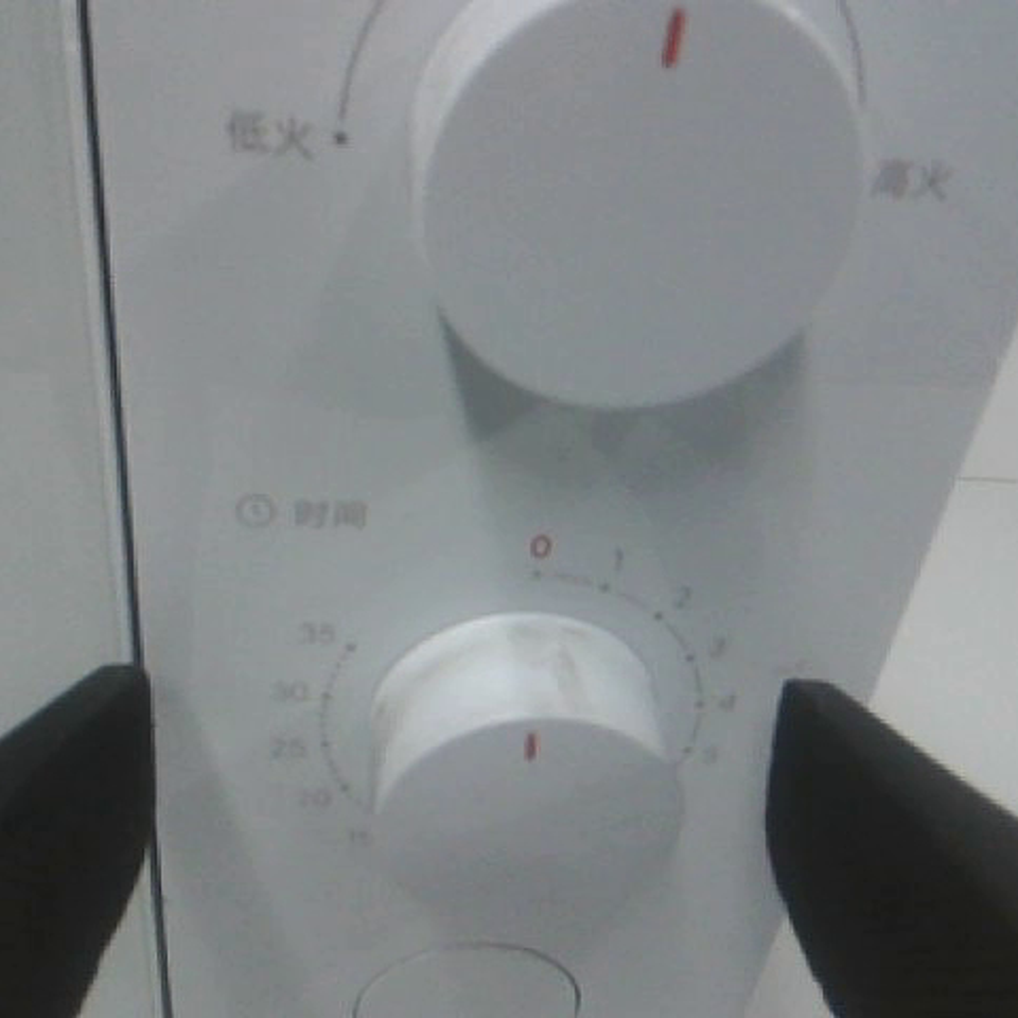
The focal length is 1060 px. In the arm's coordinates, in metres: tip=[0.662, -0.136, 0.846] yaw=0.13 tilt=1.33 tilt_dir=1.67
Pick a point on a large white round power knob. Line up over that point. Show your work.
Large white round power knob: at (643, 191)
Where the gripper would land: (477, 747)
Offset right in the picture ≈ 0.005 m
Offset up in the picture ≈ 0.001 m
Picture right, in the arm's axes = (cos(yaw), sin(yaw)) = (cos(0.13), sin(0.13)) = (0.992, 0.130)
Picture up, in the arm's axes = (-sin(yaw), cos(yaw)) = (-0.130, 0.992)
Move = offset right * picture right + offset up * picture up = 0.005 * (0.992, 0.130) + 0.001 * (-0.130, 0.992) = (0.005, 0.002) m
Target = tip + move = (0.662, -0.136) + (0.005, 0.002) = (0.667, -0.134) m
Length of the move = sqrt(0.005^2 + 0.002^2) = 0.005 m
Lined up before moving (within 0.02 m)? 0.005 < 0.02, so yes
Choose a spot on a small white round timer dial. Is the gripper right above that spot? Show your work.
Small white round timer dial: at (527, 743)
Where the gripper would land: (477, 747)
Offset right in the picture ≈ 0.005 m
Offset up in the picture ≈ -0.004 m
Picture right, in the arm's axes = (cos(yaw), sin(yaw)) = (cos(0.13), sin(0.13)) = (0.992, 0.130)
Picture up, in the arm's axes = (-sin(yaw), cos(yaw)) = (-0.130, 0.992)
Move = offset right * picture right + offset up * picture up = 0.005 * (0.992, 0.130) + (-0.004) * (-0.130, 0.992) = (0.005, -0.003) m
Target = tip + move = (0.662, -0.136) + (0.005, -0.003) = (0.667, -0.139) m
Length of the move = sqrt(0.005^2 + (-0.003)^2) = 0.006 m
Lined up (within 0.02 m)? 0.006 < 0.02, so yes
